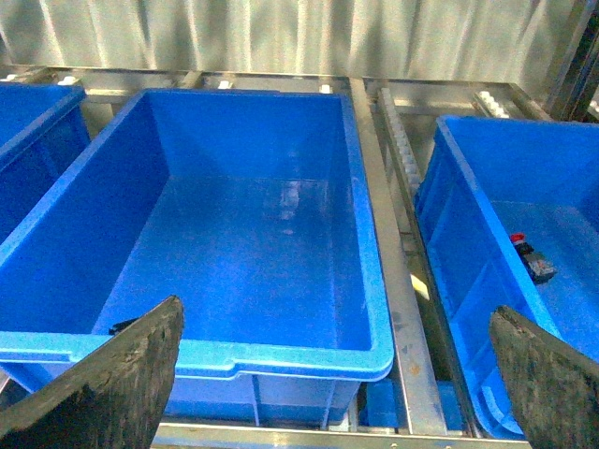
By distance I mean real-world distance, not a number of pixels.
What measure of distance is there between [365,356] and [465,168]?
33.1 cm

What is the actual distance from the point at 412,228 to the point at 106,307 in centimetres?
46.9

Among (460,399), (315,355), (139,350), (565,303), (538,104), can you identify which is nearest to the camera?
(139,350)

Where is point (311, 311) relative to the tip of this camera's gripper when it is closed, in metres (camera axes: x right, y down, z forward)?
(0.007, 0.090, 0.405)

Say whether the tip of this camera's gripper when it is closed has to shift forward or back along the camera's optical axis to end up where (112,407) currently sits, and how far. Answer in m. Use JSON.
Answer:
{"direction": "back", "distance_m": 0.031}

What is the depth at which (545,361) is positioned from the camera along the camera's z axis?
8.0cm

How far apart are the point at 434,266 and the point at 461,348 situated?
0.14 m

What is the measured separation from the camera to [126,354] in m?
0.07

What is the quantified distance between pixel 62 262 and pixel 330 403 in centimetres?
32.1

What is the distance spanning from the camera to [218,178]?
75.1 cm

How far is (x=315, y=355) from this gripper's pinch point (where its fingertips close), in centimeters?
18.6

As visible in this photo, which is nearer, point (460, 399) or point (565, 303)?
point (460, 399)

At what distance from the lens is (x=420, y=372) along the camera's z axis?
15.24 inches

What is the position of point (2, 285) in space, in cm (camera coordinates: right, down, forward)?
(-26.4, 5.0, 32.9)

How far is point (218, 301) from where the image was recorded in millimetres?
512

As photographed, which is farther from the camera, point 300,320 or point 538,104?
point 538,104

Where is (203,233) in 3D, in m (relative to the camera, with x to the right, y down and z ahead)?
(-0.159, 0.006, 0.618)

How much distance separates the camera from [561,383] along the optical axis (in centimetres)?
7.5

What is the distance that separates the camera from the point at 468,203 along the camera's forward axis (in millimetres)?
466

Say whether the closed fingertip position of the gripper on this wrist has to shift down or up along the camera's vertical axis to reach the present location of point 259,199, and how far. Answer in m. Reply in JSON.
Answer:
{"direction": "up", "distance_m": 0.078}

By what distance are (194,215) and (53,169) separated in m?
0.23

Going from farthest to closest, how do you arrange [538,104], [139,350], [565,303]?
[538,104], [565,303], [139,350]

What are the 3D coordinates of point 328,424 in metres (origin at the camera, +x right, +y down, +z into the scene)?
(0.030, 0.204, 0.390)

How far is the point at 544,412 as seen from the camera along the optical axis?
80 millimetres

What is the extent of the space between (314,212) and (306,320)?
0.757 ft

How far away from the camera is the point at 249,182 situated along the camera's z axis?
2.428ft

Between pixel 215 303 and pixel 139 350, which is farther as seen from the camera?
pixel 215 303
